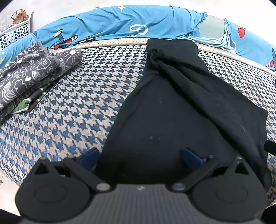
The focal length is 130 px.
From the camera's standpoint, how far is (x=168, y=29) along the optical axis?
16.20 inches

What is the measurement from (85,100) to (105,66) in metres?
0.140

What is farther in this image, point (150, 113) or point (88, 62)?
point (88, 62)

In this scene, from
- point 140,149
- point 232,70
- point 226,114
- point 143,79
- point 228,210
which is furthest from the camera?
point 232,70

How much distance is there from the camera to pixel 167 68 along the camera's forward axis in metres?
0.252

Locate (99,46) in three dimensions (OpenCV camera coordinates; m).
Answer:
(-0.170, -0.298, 0.447)

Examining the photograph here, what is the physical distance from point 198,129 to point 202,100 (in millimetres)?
63

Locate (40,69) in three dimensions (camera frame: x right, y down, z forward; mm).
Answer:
(-221, -109, 202)

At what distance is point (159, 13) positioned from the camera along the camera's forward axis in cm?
38.1

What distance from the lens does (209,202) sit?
1.76 inches

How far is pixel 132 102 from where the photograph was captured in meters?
0.204

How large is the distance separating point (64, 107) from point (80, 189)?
0.703 feet

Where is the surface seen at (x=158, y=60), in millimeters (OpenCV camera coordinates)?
(40, -131, 263)

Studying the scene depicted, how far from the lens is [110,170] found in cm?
13.8

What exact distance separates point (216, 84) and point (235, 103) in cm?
5.8

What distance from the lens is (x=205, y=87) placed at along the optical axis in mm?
228

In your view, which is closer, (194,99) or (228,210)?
(228,210)

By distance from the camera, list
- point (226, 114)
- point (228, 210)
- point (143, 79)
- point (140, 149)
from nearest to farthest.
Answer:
1. point (228, 210)
2. point (140, 149)
3. point (226, 114)
4. point (143, 79)

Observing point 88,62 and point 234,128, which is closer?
point 234,128

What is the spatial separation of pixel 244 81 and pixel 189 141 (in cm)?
31.1

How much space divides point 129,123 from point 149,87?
9.6cm

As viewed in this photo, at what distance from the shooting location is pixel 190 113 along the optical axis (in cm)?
19.5

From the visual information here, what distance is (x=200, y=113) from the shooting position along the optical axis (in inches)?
7.63
